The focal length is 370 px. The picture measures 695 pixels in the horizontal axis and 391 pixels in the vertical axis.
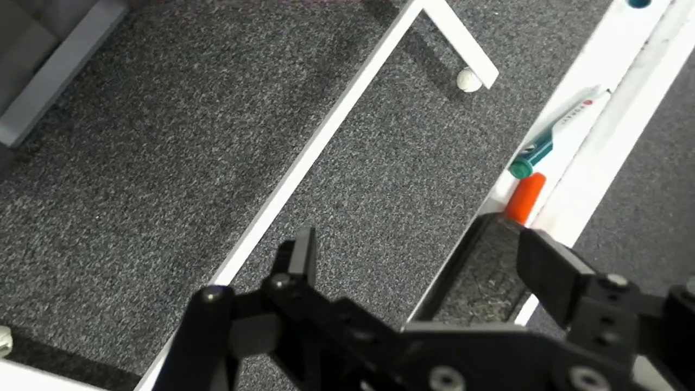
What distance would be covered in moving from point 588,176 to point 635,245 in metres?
1.98

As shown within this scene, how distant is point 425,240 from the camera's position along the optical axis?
4.189 feet

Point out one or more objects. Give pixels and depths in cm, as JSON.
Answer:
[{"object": "floor", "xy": [178, 136], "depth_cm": 89.6}, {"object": "tray", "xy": [610, 46], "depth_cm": 31.1}, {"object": "black eraser", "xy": [486, 273], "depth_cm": 25.7}]

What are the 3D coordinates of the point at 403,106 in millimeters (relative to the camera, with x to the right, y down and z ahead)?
(191, -273, 1148)

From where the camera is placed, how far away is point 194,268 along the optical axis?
0.96 m

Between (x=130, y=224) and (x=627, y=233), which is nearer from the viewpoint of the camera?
(x=130, y=224)

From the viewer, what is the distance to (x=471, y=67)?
1.13 metres

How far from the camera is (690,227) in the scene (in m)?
2.04

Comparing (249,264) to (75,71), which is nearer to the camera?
(75,71)

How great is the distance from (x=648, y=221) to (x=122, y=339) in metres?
2.28

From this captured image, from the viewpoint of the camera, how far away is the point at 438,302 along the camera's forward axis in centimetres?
25.9

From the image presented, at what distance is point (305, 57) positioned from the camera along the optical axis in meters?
0.99

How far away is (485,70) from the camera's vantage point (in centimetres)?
115.5

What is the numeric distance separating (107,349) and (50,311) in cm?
15.8

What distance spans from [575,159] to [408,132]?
0.86 metres

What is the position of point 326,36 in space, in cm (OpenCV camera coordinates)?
(-4.2, -43.0, 100.8)

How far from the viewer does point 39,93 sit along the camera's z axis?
2.323ft

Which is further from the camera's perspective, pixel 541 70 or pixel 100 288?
pixel 541 70
